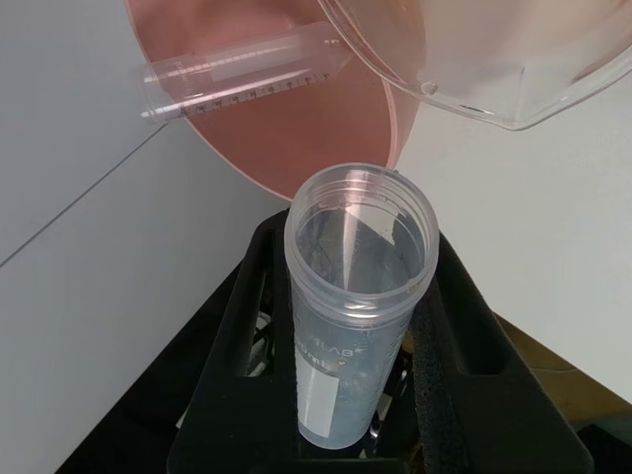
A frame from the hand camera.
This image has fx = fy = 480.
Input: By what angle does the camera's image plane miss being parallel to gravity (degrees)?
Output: 25°
